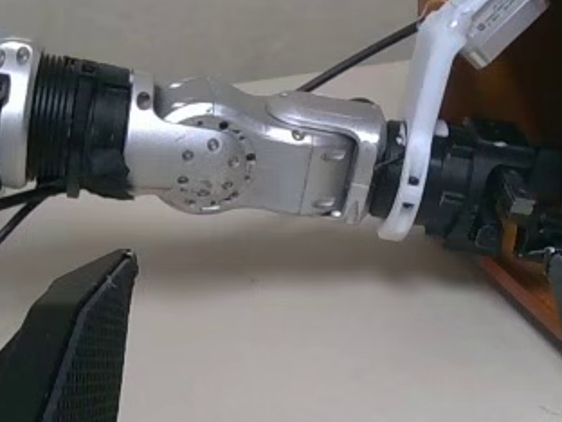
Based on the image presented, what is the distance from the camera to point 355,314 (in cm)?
35.6

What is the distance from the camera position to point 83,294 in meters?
0.089

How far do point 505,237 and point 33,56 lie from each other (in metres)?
0.219

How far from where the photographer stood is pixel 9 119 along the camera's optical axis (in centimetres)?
27.7

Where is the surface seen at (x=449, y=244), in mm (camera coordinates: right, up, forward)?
(78, -16, 329)

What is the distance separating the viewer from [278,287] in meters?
0.382

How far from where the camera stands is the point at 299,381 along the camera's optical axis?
1.032 ft

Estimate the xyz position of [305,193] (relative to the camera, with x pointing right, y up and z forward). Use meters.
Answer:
(0.011, 0.008, 0.320)

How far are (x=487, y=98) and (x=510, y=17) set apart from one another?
0.276ft

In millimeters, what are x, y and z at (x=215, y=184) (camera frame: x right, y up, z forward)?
(-29, 11, 309)

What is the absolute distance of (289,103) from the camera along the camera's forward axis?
312 mm

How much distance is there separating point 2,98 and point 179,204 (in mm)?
85

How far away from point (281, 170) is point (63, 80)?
0.321 feet

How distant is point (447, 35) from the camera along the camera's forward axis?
0.294 meters

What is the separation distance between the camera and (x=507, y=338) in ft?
1.072

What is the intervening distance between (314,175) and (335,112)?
29 millimetres

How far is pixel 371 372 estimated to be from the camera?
1.036 feet

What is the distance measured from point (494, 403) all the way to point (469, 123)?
125 mm
